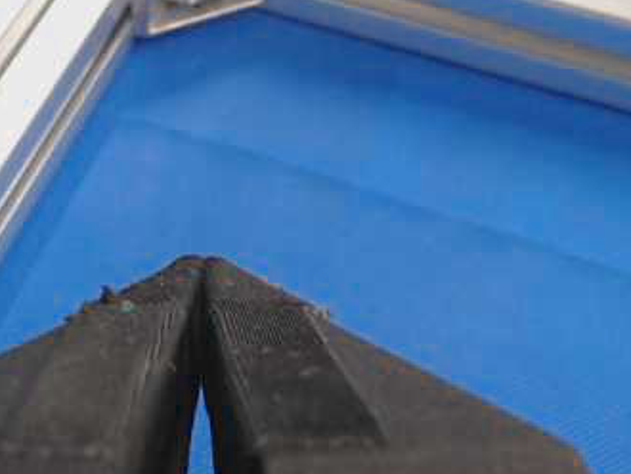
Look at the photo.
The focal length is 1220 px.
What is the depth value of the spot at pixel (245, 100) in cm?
Around 32.4 centimetres.

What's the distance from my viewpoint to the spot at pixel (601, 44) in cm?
Around 32.6 centimetres.

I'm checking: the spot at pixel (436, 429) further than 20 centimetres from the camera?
No.

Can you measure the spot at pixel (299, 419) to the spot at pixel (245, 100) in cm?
Around 24.2 centimetres.

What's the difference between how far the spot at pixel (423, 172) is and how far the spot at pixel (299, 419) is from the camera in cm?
Around 22.7 centimetres.

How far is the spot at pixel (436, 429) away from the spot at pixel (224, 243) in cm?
Around 20.8 centimetres.

